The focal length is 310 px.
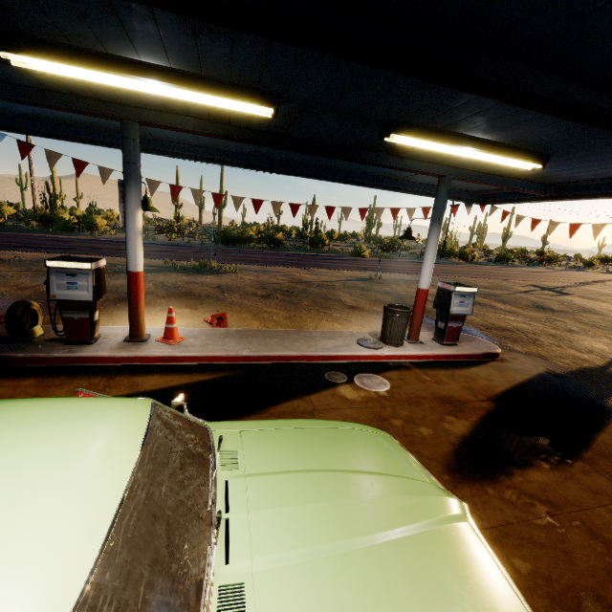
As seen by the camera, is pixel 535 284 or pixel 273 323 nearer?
pixel 273 323

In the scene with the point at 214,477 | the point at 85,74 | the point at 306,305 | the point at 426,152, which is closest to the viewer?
the point at 214,477

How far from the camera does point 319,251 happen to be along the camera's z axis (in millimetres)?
29891

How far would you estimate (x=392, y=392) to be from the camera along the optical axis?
5.50 meters

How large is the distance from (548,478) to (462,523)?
2688mm

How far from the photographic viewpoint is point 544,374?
7.09 meters

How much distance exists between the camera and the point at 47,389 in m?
4.50

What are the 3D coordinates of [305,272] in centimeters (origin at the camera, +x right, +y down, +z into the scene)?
(-3, -183, 1645)

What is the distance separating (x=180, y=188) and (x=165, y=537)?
772 cm

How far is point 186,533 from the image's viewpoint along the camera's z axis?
1561 mm

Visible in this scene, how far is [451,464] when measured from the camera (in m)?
3.88

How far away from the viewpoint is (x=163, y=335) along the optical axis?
610 cm

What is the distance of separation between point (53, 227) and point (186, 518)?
98.4ft

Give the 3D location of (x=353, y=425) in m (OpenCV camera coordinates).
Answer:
(0.45, 1.14, 2.94)

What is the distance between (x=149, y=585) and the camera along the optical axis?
1.25 metres

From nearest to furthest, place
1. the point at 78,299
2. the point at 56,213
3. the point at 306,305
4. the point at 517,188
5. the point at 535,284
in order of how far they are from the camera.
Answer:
the point at 78,299 < the point at 517,188 < the point at 306,305 < the point at 535,284 < the point at 56,213

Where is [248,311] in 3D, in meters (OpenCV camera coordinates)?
(-1.75, 0.16, 9.27)

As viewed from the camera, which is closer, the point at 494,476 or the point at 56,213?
the point at 494,476

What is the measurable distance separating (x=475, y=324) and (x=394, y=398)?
22.3ft

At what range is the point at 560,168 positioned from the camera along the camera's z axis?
5902 mm

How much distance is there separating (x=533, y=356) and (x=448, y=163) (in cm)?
566

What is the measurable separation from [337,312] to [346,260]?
561 inches

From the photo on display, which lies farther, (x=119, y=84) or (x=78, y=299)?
(x=78, y=299)
